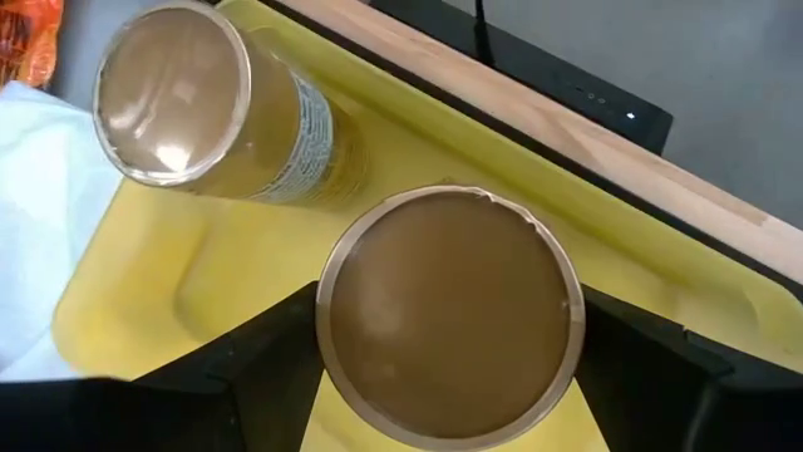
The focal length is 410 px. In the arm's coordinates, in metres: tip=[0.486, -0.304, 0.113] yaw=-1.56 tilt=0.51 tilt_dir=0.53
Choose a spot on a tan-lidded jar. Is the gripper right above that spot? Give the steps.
Tan-lidded jar: pixel (449, 312)
Spot straight below the gripper: (449, 297)
Offset right in the image: about 0.003 m
Offset up in the image: about -0.001 m
Image right, in the arm's axes = (cos(yaw), sin(yaw)) = (cos(-1.56), sin(-1.56)) = (0.011, -1.000)
Image up, in the arm's axes = (-sin(yaw), cos(yaw)) = (1.000, 0.011)
Move = offset right * image right + offset up * image up = 0.003 * (0.011, -1.000) + (-0.001) * (1.000, 0.011) = (-0.001, -0.003) m
Goal = tip + move = (0.486, -0.304) + (-0.001, -0.003) = (0.485, -0.307) m
Length of the move = sqrt((-0.001)^2 + (-0.003)^2) = 0.003 m
Lined up (within 0.02 m)? 0.003 < 0.02, so yes
